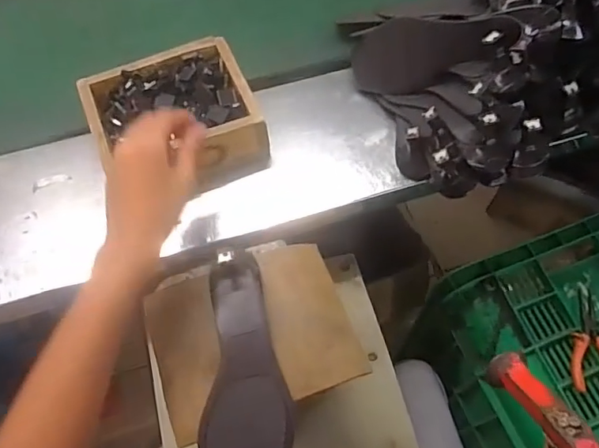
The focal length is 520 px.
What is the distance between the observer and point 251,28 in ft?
2.56

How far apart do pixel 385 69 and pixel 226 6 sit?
1.021 ft

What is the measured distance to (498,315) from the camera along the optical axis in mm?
746

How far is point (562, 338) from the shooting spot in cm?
72.4

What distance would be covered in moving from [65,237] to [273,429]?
32.3cm

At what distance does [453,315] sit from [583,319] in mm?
187

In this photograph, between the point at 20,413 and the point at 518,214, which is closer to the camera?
the point at 20,413

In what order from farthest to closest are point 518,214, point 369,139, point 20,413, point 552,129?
point 518,214, point 369,139, point 552,129, point 20,413

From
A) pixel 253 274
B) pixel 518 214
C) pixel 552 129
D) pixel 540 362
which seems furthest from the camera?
pixel 518 214

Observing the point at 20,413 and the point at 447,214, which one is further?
the point at 447,214

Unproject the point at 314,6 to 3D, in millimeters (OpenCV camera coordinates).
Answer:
(25, -318, 770)

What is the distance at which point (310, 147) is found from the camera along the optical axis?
650 millimetres

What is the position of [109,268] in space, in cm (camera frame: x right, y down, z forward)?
(-15.3, 3.7, 42.9)

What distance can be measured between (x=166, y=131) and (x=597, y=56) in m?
0.48

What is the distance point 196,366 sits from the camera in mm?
477

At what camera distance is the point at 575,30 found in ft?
1.69

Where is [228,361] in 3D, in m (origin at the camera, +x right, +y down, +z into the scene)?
(-0.064, 0.129, 0.479)

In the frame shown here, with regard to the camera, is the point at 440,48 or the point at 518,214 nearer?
the point at 440,48

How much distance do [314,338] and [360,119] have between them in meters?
0.29

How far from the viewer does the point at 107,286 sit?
42.6cm

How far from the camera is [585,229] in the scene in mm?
797

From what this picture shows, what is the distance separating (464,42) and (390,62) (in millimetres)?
102

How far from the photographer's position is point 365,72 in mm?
646
